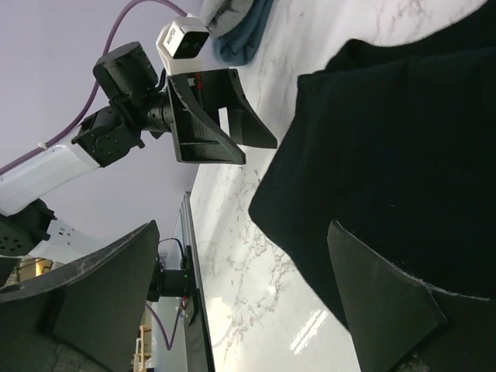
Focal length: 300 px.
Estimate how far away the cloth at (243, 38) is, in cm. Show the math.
Actual size ≈ 11.3 cm
Edge pixels: (220, 61), (268, 15)
Size in pixels = sqrt((268 - 220)^2 + (61 - 15)^2) = 66 px
Distance = focal length * actual size / size in pixels = 300 * 11.3 / 66 = 51.4 cm
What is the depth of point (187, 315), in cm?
67.3
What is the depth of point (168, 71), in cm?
35.9
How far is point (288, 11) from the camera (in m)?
0.447
